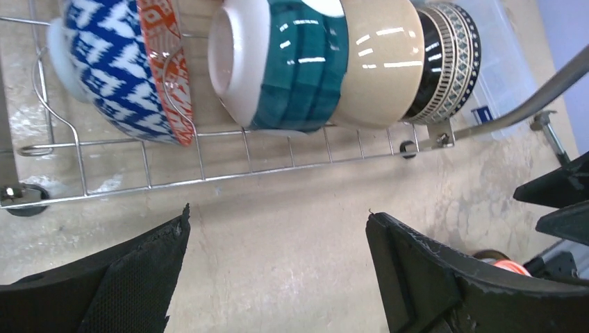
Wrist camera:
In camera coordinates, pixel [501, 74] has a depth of 17.0 in.
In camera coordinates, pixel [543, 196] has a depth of 11.7 in.
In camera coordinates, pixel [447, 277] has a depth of 3.2 in.
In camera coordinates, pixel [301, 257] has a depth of 11.9 in.
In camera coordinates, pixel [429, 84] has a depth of 9.1 in.
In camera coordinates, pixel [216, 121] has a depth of 11.1 in.
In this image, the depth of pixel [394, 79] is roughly 8.4 in.
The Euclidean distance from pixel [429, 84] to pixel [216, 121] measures 7.4 in.
